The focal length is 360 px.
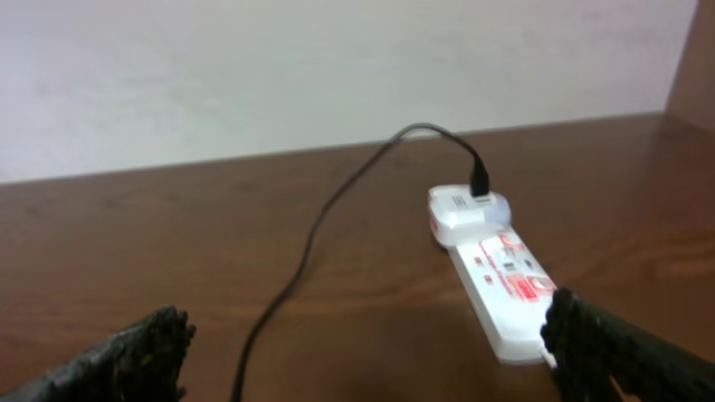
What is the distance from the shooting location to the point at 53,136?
566mm

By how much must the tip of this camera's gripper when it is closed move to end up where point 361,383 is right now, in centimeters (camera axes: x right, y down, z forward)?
(0.5, 9.6, 16.2)

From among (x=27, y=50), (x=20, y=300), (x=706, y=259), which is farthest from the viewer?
(x=27, y=50)

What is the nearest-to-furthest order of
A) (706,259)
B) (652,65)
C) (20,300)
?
(706,259)
(20,300)
(652,65)

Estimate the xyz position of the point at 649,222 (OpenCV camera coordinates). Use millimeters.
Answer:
(308, 25, 374)

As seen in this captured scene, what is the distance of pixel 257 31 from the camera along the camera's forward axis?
512 millimetres

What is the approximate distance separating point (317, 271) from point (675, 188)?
1.393 feet

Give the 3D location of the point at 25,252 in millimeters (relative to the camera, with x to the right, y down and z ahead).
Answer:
(-396, 65, 432)

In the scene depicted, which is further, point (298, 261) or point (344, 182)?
point (344, 182)

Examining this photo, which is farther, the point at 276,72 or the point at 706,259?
the point at 276,72

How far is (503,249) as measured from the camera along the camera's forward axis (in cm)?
32.0

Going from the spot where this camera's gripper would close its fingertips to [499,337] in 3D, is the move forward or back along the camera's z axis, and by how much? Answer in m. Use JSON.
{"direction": "forward", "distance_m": 0.158}

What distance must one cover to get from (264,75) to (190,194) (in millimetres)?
207

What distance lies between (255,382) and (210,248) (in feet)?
0.60

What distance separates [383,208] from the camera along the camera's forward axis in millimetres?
441

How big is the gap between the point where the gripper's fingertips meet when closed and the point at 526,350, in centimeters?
21.0

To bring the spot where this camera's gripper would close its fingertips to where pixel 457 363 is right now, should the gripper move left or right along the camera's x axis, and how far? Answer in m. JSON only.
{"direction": "right", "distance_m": 0.075}

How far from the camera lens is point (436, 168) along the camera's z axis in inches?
20.26

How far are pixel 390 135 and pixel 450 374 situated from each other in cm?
42.3

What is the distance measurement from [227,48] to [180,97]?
0.11 m

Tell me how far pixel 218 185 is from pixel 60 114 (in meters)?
0.27

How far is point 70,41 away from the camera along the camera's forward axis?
0.50 m

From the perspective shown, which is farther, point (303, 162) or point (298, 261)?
point (303, 162)

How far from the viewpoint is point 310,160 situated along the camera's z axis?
0.57 meters

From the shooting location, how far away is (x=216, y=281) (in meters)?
0.36

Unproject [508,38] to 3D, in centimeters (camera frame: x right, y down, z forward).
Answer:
(23.3, -24.2, 54.1)

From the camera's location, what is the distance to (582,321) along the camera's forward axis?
7.8cm
